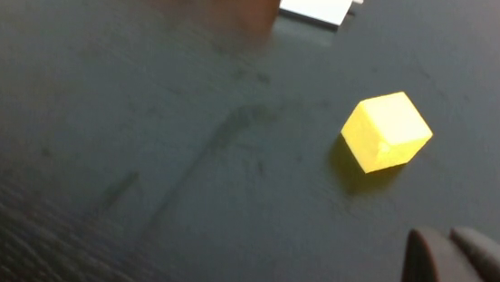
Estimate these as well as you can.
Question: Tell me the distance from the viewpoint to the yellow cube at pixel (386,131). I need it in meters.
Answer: Its depth is about 0.350 m.

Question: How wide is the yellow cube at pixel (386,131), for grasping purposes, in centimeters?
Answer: roughly 5.0 cm

